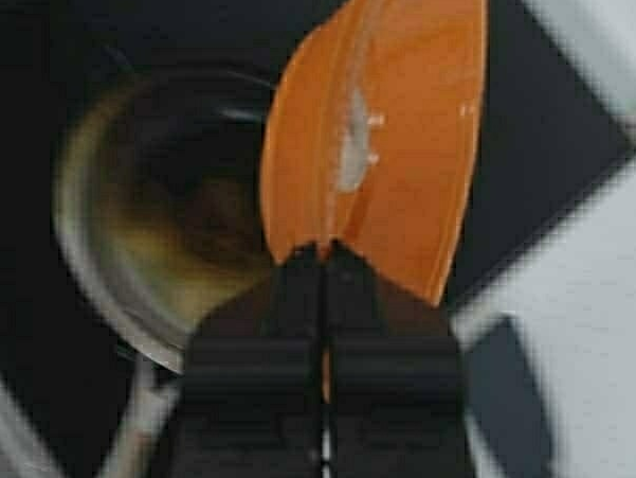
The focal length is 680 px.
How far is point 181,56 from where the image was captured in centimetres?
40.8

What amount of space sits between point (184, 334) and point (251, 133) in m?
0.13

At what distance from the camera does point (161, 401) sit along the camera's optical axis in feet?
1.13

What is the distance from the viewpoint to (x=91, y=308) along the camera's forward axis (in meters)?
0.35

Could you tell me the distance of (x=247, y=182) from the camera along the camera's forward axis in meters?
0.40

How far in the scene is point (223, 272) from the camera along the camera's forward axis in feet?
1.26

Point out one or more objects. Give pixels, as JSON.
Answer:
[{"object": "bowl", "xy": [405, 139]}, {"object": "pale shrimp", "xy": [352, 139]}]

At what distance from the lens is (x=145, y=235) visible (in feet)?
1.22

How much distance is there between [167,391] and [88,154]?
133 mm

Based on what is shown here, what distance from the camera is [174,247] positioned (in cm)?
37.6

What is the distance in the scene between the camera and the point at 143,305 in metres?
0.36

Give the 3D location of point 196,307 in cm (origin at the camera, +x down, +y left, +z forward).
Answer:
(3.7, 6.5, 37.1)

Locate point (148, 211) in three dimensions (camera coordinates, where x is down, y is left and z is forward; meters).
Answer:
(-0.015, 0.092, 0.374)

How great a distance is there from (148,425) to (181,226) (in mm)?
106

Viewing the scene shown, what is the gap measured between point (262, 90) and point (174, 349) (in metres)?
0.17
